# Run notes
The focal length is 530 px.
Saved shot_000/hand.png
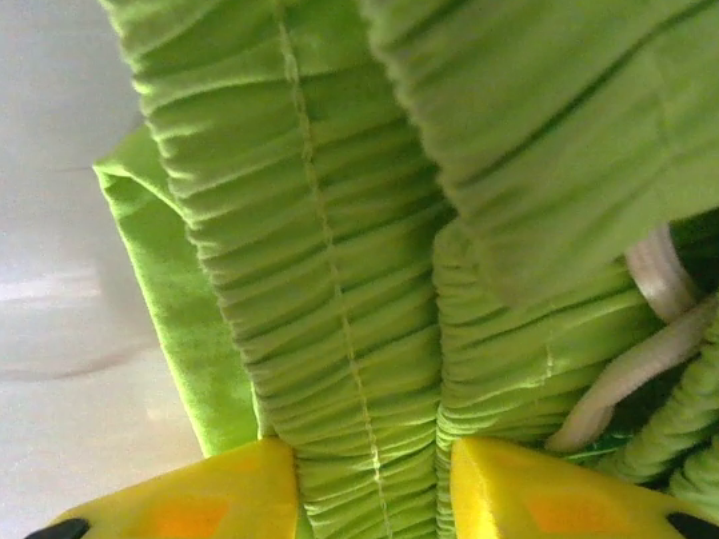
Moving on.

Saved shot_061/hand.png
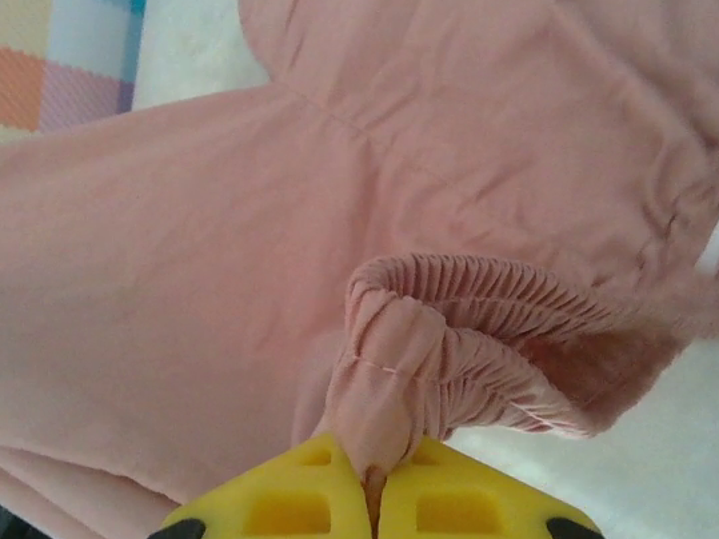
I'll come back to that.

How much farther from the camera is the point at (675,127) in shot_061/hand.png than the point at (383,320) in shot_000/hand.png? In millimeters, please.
123 millimeters
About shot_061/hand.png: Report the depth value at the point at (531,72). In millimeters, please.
243 millimeters
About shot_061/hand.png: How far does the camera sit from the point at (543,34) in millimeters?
237 millimeters
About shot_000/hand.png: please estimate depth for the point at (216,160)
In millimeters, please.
61 millimeters
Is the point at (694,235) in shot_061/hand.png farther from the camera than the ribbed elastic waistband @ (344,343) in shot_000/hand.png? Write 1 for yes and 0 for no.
1
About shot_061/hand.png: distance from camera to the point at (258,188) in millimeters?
318 millimeters
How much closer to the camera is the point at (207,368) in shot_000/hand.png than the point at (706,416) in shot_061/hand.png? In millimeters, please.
114 millimeters
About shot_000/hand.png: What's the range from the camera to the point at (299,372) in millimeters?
76 millimeters
